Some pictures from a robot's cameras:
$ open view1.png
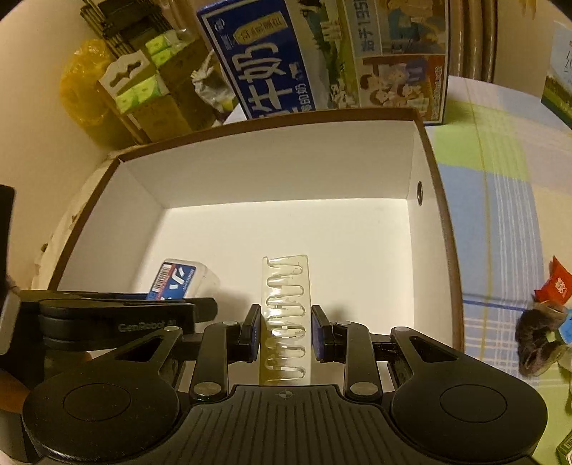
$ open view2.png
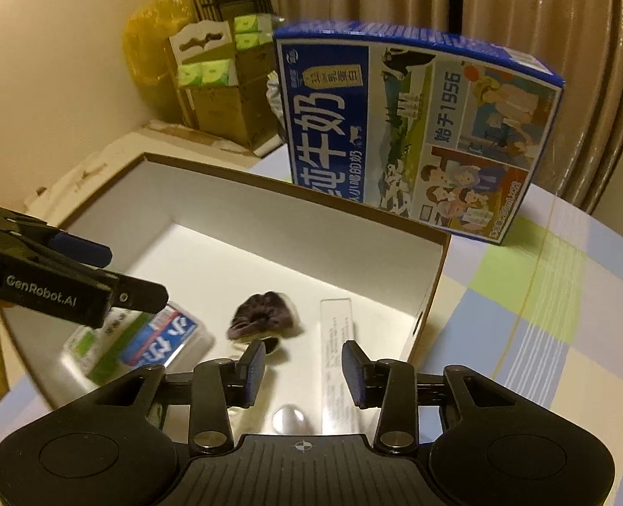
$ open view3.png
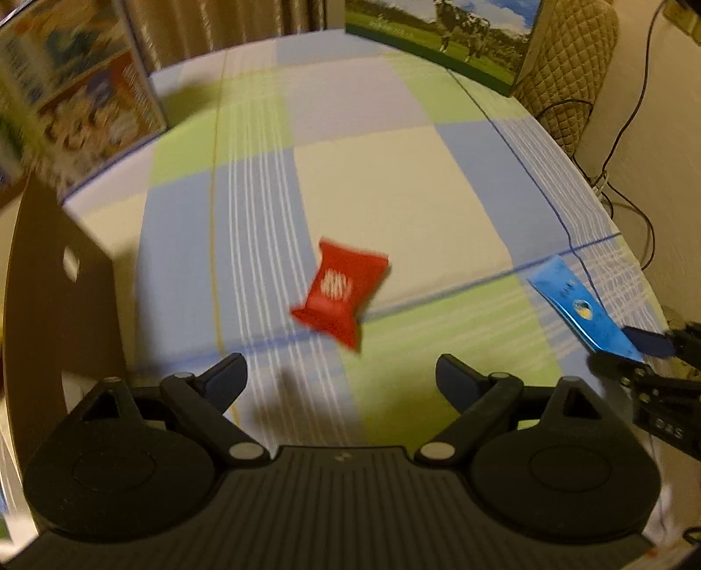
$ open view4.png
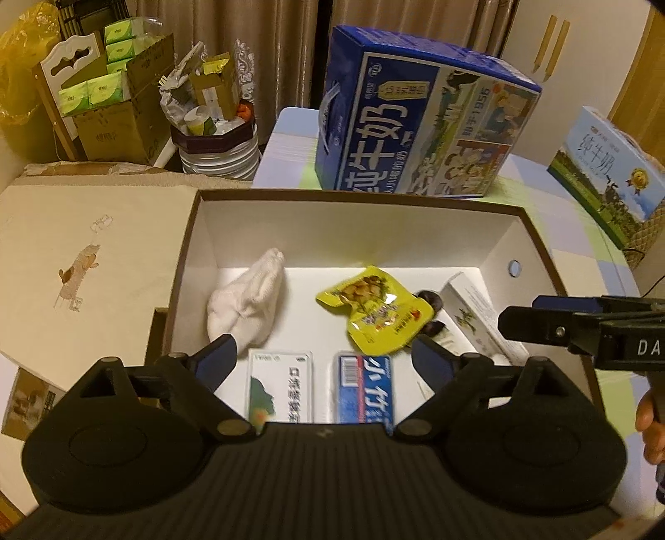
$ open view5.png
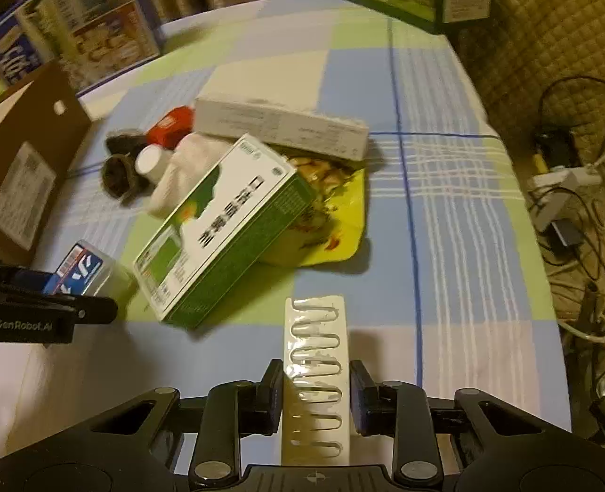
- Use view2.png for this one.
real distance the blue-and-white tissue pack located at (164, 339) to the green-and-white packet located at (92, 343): 8.8 centimeters.
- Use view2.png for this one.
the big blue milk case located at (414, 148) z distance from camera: 30.5 centimeters.
